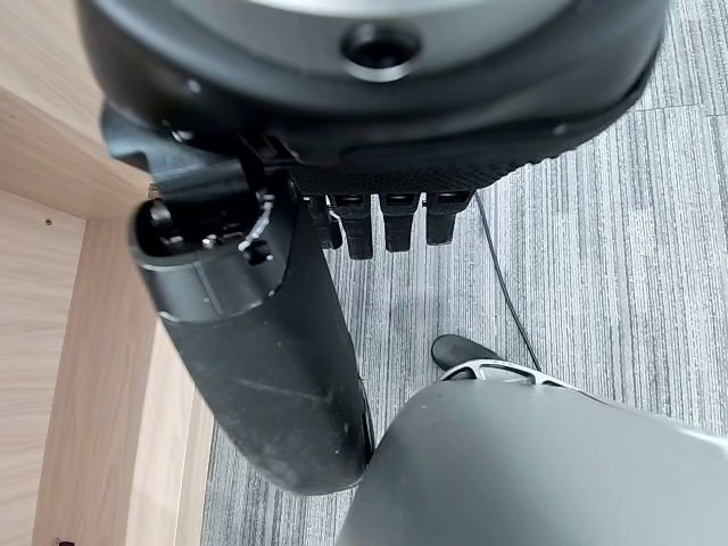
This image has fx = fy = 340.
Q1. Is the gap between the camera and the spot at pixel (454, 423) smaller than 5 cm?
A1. nope

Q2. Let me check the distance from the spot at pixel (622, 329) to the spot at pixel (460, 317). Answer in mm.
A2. 246 mm

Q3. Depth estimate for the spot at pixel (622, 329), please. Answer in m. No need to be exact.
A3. 0.54 m

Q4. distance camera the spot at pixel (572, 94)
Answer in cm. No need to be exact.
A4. 5 cm

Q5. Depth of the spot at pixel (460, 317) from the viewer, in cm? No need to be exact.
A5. 60 cm

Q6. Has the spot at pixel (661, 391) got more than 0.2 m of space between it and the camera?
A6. yep

